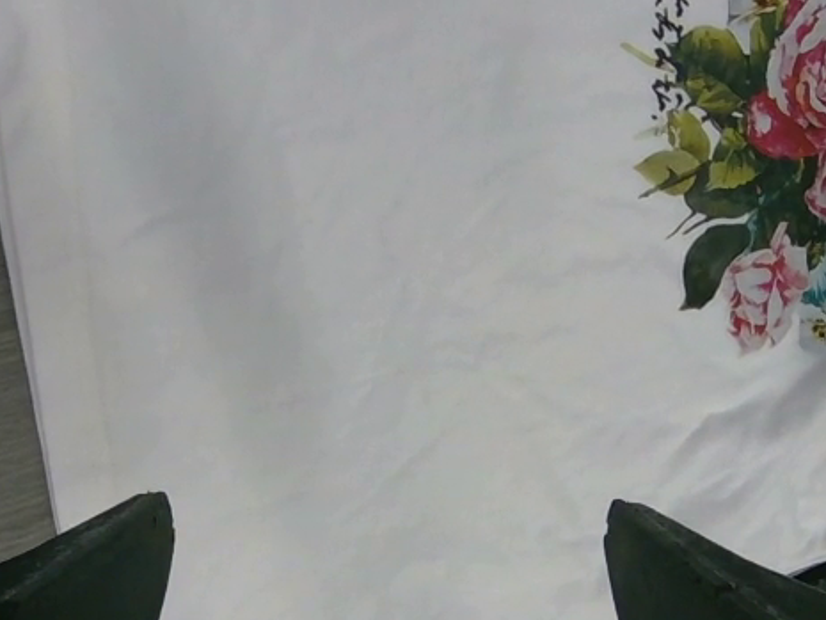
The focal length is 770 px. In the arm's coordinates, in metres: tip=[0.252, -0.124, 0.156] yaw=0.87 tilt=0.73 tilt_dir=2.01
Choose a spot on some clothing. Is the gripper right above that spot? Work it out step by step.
Clothing: at (402, 341)
Where the gripper would land: (250, 385)
Offset right in the picture ≈ 0.059 m
Offset up in the picture ≈ 0.013 m
Picture right, in the arm's axes = (cos(yaw), sin(yaw)) = (cos(0.87), sin(0.87)) = (0.645, 0.764)
Picture up, in the arm's axes = (-sin(yaw), cos(yaw)) = (-0.764, 0.645)
Move = offset right × picture right + offset up × picture up = 0.059 × (0.645, 0.764) + 0.013 × (-0.764, 0.645) = (0.028, 0.053) m
Target = tip + move = (0.252, -0.124) + (0.028, 0.053) = (0.280, -0.071) m
Distance to move = √(0.028² + 0.053²) = 0.060 m
Lined up (within 0.02 m)? 0.060 ≥ 0.02, so no
